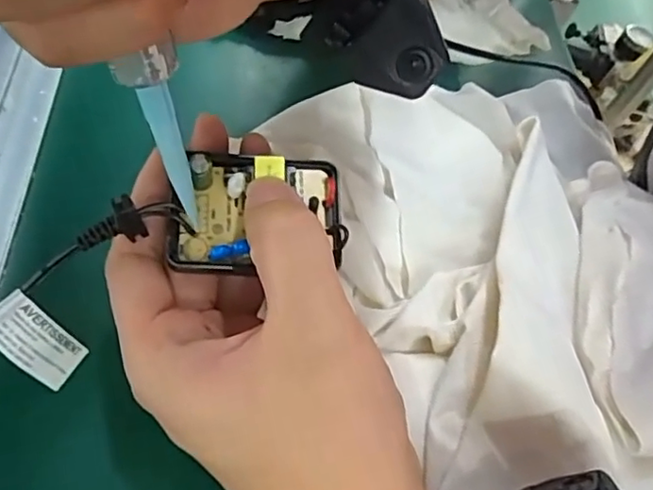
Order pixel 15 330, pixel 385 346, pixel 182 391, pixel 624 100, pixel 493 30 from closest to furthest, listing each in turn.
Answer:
pixel 182 391 < pixel 15 330 < pixel 385 346 < pixel 493 30 < pixel 624 100

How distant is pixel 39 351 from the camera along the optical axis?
20.3 centimetres

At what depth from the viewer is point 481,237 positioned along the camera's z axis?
0.28 metres

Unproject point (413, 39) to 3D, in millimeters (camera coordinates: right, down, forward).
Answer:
(26, -64, 190)

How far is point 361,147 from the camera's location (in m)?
0.29

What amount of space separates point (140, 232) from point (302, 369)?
74mm

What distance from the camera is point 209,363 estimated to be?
0.18 meters

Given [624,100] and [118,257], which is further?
[624,100]

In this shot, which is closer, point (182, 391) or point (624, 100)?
point (182, 391)

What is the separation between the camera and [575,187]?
292mm

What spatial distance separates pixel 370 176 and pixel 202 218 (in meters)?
0.10

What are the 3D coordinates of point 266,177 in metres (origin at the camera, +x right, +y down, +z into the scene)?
(-0.021, -0.023, 0.199)

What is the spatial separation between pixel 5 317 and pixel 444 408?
0.16 m

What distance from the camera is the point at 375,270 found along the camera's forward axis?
263mm

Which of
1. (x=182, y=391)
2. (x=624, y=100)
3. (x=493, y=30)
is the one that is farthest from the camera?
(x=624, y=100)

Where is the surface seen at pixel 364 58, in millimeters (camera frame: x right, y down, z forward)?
(11, -59, 193)

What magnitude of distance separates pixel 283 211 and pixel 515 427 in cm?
10.7

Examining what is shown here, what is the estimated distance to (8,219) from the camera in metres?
0.25

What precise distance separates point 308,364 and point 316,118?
0.537ft

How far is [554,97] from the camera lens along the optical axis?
36.7 cm

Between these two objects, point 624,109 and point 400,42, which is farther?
point 624,109

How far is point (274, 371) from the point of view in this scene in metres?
0.17

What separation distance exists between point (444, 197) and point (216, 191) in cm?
12.3
